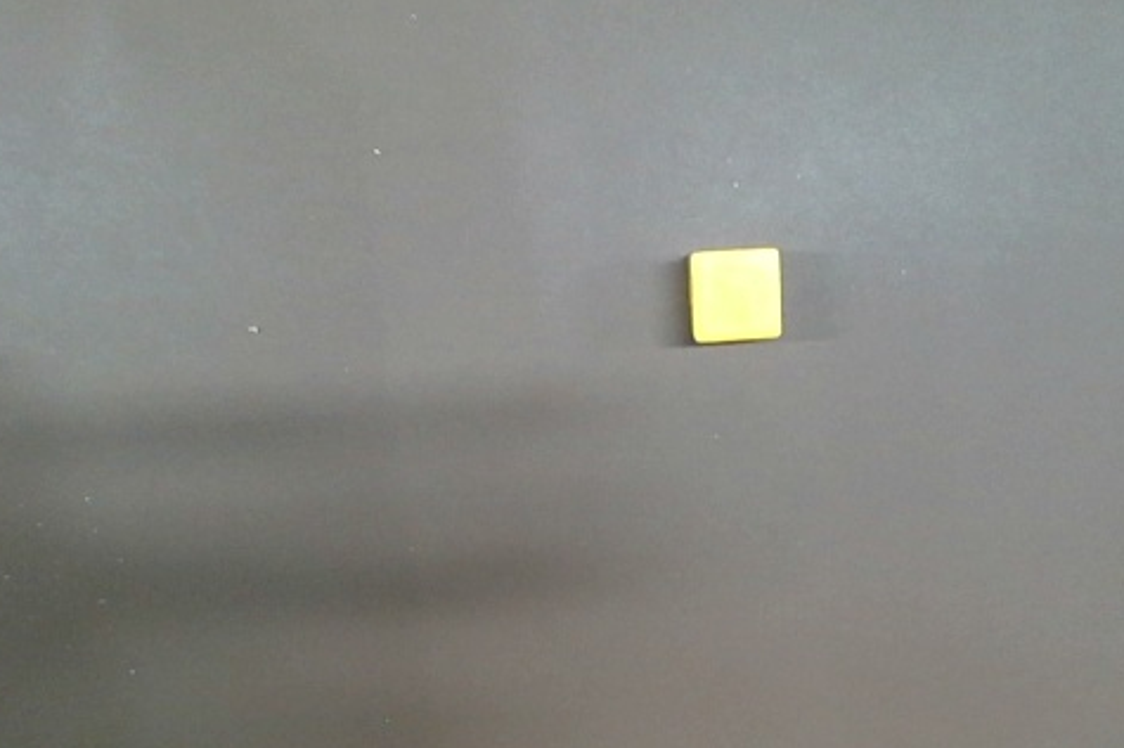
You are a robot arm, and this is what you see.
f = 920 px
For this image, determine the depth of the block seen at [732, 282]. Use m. roughly 0.519 m
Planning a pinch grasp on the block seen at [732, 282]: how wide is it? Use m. roughly 0.050 m
